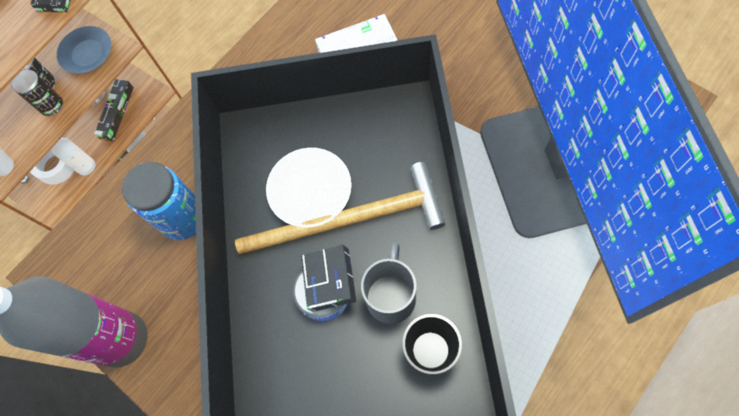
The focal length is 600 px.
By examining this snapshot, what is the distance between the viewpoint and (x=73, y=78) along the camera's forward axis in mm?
1595

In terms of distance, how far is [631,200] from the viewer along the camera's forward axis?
0.706 meters

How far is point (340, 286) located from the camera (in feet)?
2.846

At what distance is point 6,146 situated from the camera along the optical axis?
153.7cm

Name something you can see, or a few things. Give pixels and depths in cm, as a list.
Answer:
- hammer (356, 215): 95.8 cm
- plate (308, 186): 100.0 cm
- cup (431, 343): 90.0 cm
- mug (389, 289): 93.3 cm

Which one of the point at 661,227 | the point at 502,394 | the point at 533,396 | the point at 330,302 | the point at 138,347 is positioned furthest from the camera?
the point at 533,396

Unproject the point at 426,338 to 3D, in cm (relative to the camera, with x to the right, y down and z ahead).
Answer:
(8.7, 19.6, 90.3)

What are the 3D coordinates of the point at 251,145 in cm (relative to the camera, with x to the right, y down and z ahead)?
(-20.5, -10.9, 104.3)

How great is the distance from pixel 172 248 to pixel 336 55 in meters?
0.415

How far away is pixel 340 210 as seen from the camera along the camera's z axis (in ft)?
3.156

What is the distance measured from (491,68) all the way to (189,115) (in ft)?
1.803

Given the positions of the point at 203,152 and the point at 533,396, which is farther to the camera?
the point at 533,396

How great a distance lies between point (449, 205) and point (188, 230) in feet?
1.400

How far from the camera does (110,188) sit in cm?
103.9

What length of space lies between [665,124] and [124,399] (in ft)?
4.422

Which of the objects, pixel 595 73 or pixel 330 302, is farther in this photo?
pixel 330 302

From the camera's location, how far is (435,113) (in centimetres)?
104.0

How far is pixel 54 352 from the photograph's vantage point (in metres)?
0.754
